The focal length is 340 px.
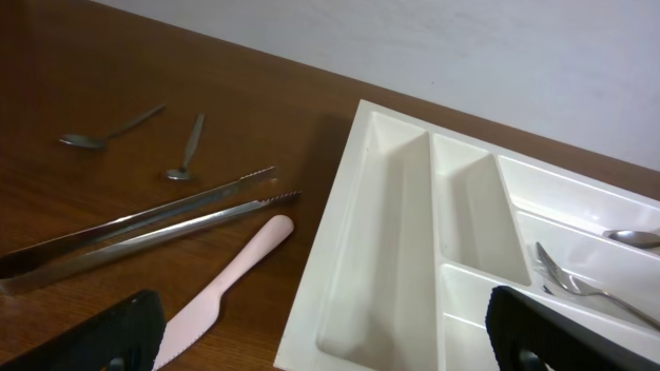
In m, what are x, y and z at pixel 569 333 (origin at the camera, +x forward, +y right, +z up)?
(0.066, 0.047, -0.029)

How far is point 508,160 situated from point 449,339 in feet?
0.76

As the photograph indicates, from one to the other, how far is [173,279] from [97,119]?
8.47 inches

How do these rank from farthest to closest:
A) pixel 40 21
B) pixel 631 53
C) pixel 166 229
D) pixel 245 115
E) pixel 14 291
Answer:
pixel 631 53
pixel 40 21
pixel 245 115
pixel 166 229
pixel 14 291

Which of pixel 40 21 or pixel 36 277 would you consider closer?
pixel 36 277

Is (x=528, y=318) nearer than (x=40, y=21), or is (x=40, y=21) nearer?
(x=528, y=318)

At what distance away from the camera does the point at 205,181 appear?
0.33m

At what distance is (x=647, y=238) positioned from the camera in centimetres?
41.8

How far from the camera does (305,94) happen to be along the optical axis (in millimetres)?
507

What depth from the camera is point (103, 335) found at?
71mm

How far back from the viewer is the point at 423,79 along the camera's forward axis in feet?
1.92

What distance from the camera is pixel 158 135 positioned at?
1.172ft

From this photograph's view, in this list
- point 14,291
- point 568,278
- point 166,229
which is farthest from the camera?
point 568,278

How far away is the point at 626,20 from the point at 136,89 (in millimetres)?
682

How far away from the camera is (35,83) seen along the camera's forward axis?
0.37 meters

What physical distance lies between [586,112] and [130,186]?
2.265 ft

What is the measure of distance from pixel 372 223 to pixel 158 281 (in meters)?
0.19

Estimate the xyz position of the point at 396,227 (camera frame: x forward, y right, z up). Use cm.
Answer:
(34.6, 6.7, -4.2)

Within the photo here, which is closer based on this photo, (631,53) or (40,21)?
(40,21)

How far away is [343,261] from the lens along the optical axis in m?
0.30

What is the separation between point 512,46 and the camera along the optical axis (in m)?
0.53

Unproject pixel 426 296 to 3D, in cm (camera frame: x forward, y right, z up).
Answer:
(23.9, 6.7, -7.8)

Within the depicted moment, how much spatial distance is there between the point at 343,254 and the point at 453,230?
136mm
